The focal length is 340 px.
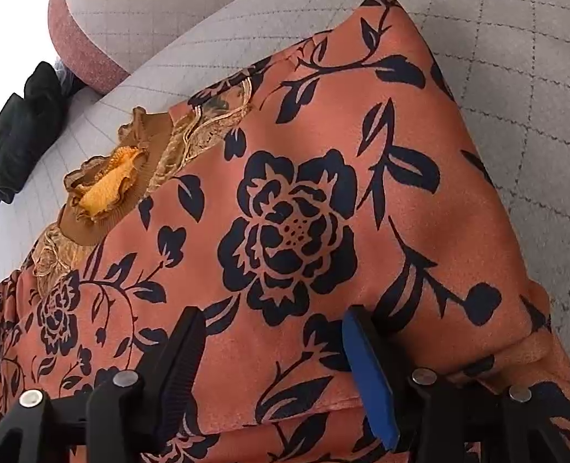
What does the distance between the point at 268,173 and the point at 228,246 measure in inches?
1.47

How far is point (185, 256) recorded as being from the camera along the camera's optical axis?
0.162 metres

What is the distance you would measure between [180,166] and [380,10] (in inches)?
6.05

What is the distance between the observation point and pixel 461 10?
5.95 inches

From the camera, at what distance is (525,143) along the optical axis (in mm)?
114

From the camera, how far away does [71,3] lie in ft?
1.074

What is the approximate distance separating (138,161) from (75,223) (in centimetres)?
8.9

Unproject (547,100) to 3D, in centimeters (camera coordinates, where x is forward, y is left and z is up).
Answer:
(11.2, -12.3, 5.9)

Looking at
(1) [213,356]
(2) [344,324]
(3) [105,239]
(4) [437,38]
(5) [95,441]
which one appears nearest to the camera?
(5) [95,441]

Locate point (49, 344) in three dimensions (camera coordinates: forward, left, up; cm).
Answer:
(20.3, 18.2, -9.0)

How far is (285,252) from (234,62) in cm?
18.7

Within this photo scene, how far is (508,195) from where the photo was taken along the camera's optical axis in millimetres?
113

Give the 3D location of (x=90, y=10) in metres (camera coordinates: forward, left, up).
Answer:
(0.333, 0.267, 0.306)

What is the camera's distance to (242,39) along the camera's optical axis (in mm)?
254

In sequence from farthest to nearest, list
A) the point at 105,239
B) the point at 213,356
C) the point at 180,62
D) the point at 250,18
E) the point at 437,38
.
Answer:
the point at 180,62
the point at 250,18
the point at 105,239
the point at 437,38
the point at 213,356

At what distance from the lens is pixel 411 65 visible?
0.122 metres

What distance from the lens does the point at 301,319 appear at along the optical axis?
0.394 feet

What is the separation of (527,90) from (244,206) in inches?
5.88

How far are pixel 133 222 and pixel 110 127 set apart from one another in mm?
211

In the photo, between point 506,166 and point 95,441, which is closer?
point 95,441

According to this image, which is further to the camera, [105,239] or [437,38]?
[105,239]

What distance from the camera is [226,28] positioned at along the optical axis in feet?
0.927

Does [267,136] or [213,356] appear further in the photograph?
[267,136]
